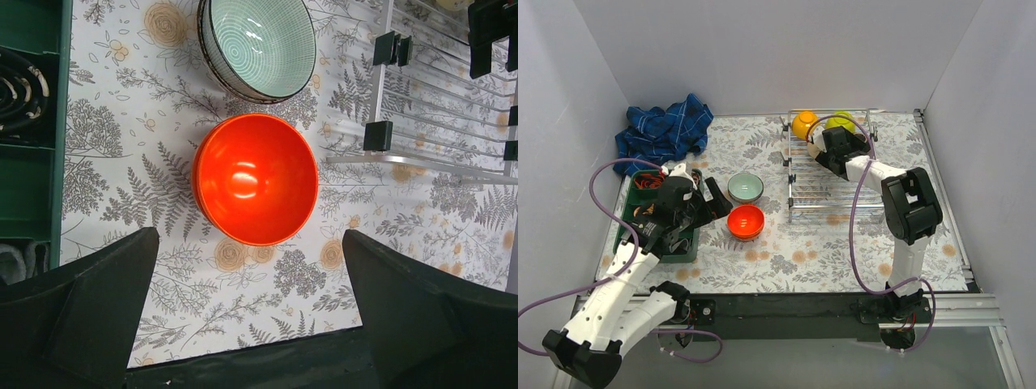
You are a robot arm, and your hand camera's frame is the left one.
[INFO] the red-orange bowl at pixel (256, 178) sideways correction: 0.4 cm to the right.
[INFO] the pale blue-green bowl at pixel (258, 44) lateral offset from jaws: 0.6 cm to the right.
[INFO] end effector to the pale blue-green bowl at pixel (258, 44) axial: 23.2 cm.
